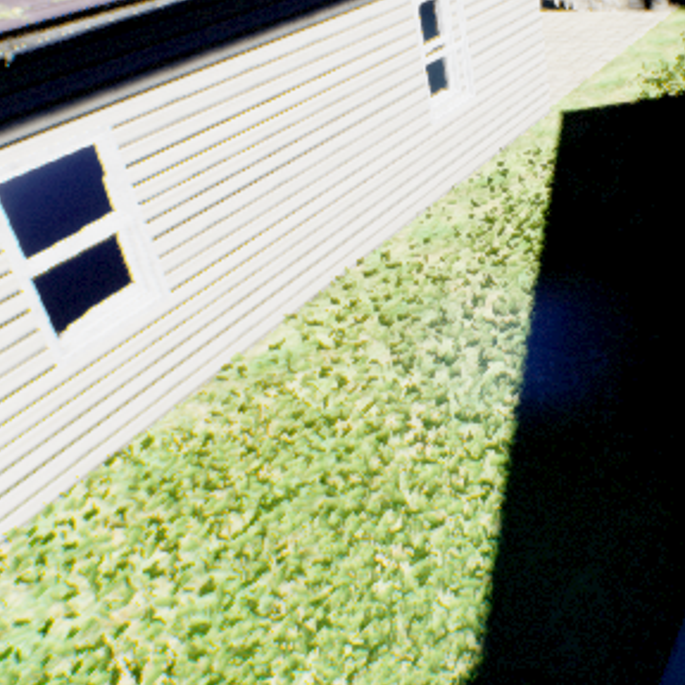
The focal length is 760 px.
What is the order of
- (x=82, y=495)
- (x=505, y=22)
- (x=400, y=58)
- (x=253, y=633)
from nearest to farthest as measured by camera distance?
(x=253, y=633) → (x=82, y=495) → (x=400, y=58) → (x=505, y=22)

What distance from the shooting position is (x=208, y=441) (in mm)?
6831

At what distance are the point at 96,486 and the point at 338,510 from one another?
2090mm

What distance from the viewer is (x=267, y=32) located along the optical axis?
689 cm

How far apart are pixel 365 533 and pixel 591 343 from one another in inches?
98.1

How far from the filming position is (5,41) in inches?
205

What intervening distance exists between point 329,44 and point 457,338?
10.7 ft

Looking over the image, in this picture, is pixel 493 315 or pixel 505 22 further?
pixel 505 22

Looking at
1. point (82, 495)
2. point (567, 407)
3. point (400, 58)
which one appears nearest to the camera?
point (567, 407)

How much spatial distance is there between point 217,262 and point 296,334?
1119mm

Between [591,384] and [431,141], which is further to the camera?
[431,141]

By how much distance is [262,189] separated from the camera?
738 centimetres

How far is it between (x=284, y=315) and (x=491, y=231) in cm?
248

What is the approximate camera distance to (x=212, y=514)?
6.16 m

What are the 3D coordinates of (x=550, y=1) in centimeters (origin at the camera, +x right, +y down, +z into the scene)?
(491, -812, 1657)

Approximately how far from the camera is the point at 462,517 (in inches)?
218

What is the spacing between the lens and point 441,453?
19.6 feet

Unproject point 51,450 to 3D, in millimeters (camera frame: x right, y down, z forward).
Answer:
(-2122, 728, 6581)

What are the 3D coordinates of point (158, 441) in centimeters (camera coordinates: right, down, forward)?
(-146, 74, 704)

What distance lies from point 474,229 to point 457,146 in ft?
5.20

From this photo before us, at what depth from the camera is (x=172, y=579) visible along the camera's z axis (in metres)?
5.82

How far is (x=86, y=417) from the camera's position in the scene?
6.72m

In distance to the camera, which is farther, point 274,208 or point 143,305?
point 274,208
